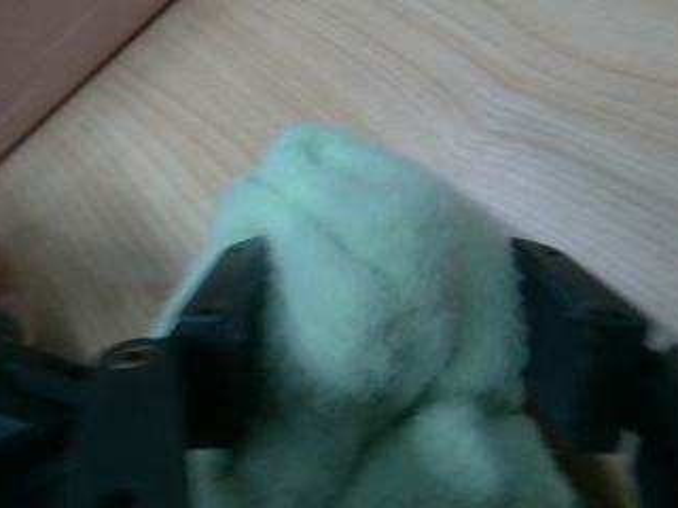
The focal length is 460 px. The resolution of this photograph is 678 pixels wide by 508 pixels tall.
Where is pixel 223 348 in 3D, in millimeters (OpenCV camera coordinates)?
(-17, 14, 68)

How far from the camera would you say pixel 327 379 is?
0.073 metres

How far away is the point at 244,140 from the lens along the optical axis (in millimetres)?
163

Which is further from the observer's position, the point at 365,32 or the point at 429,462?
the point at 365,32

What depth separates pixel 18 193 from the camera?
0.199 meters

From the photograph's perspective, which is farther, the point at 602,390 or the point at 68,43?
the point at 68,43

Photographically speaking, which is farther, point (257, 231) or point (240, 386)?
point (257, 231)

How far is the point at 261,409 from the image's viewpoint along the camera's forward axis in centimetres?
7.5

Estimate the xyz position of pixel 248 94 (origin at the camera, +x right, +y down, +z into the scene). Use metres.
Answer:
(-0.034, -0.060, 0.173)

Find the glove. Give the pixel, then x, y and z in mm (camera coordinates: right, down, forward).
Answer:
(382, 318), at (7, 10, 73)

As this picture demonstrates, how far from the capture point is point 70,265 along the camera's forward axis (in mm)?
168

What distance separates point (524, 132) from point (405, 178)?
0.198 ft

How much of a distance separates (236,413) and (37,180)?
18.0cm

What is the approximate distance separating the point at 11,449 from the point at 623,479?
96 millimetres

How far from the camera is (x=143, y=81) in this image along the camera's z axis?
0.202 metres

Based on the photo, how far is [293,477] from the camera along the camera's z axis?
0.232ft

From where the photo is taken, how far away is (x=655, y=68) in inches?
4.75

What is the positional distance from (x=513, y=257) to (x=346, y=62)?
0.343 feet
